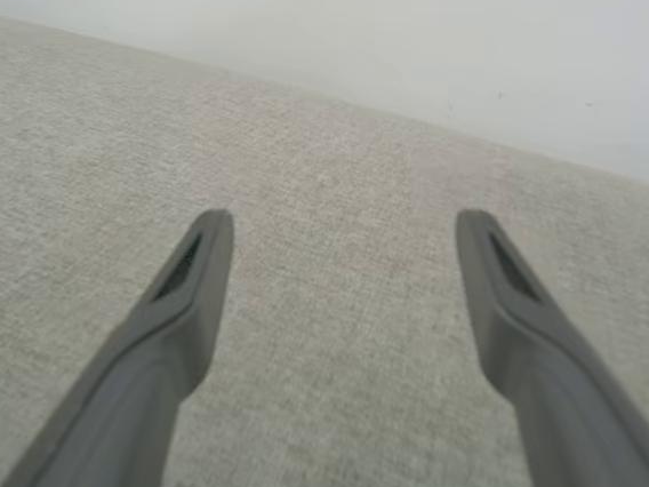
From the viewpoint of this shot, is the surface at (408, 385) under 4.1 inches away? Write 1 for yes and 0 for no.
0
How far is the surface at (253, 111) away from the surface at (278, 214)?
4.0 inches
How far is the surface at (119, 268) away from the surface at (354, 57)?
14.6 inches
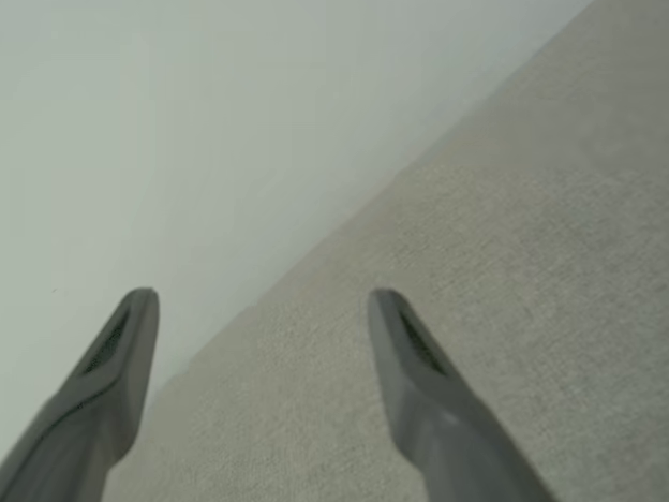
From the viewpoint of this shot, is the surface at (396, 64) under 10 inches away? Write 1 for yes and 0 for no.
0
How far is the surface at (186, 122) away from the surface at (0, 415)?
25.4 inches
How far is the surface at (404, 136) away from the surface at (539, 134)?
11.9 inches
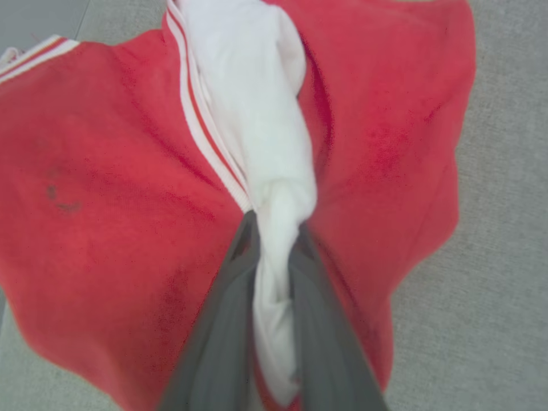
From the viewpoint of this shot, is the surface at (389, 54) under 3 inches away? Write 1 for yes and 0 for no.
0
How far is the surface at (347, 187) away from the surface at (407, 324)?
2.9 inches
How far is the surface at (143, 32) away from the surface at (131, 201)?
3.5 inches
